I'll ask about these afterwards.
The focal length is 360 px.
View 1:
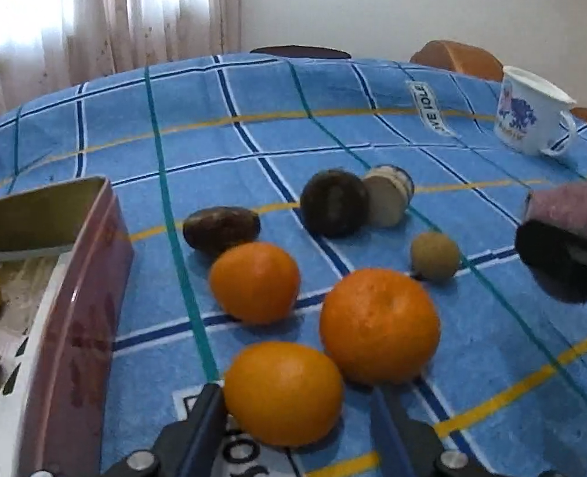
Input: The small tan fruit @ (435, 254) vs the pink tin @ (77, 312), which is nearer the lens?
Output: The pink tin, by the look of it.
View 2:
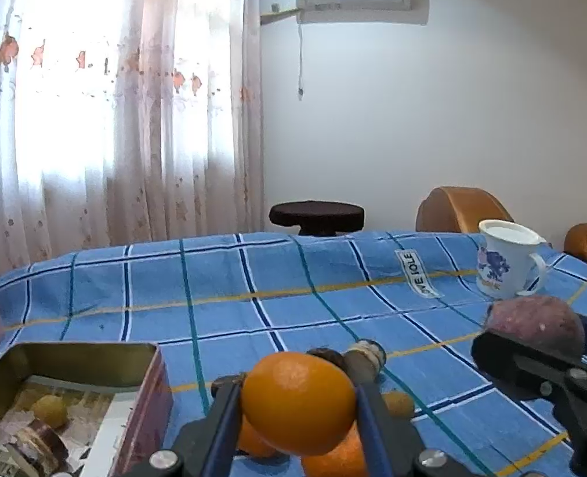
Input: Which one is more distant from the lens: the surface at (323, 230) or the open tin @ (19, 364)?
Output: That would be the surface at (323, 230).
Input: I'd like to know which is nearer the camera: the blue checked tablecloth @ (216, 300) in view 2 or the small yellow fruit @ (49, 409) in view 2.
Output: The small yellow fruit sits closer.
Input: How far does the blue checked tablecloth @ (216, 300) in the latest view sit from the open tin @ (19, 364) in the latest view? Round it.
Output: Looks like 24 cm.
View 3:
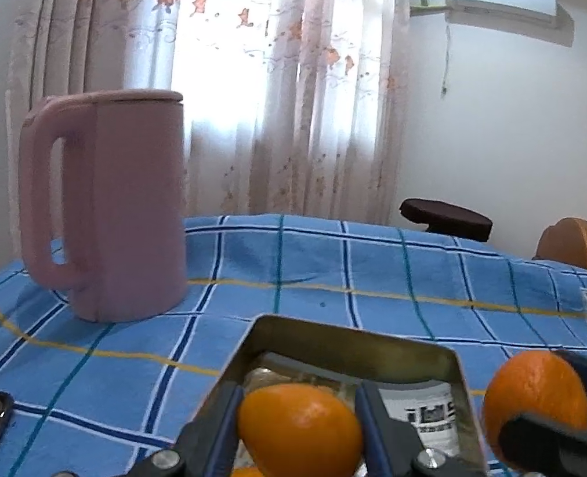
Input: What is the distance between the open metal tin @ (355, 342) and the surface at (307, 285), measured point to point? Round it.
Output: Somewhere around 16 cm.
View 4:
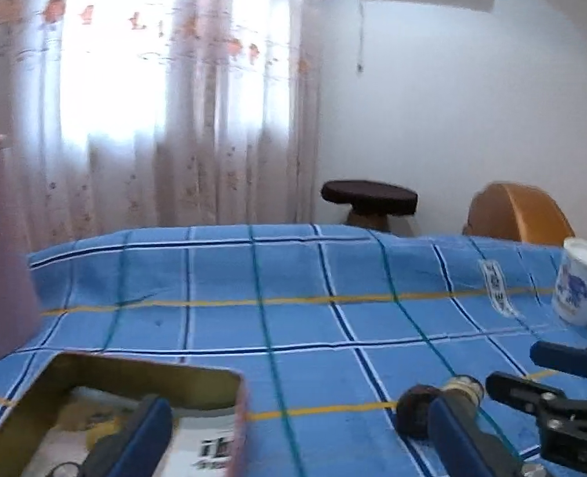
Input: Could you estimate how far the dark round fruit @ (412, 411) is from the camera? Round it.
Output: About 21 cm from the camera.
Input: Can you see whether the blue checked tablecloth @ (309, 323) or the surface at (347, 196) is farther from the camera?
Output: The farther one is the surface at (347, 196).
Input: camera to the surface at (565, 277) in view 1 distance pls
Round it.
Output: Depth: 9 cm.
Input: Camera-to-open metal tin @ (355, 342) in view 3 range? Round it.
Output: It's roughly 24 cm from the lens.
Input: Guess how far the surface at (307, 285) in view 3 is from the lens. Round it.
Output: The surface at (307, 285) in view 3 sits about 40 cm away.
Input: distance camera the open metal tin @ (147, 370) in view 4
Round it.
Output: It's about 21 cm away.
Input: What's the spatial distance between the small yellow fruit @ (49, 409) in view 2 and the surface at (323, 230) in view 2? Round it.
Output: About 204 cm, straight-line.
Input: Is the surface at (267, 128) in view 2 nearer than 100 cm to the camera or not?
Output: No
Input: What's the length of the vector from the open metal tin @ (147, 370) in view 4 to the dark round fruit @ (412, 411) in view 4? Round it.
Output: Best guess: 18 cm.
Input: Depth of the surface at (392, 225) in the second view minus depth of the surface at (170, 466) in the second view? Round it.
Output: Close to 251 cm.
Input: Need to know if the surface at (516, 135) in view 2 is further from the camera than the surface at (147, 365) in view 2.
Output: Yes
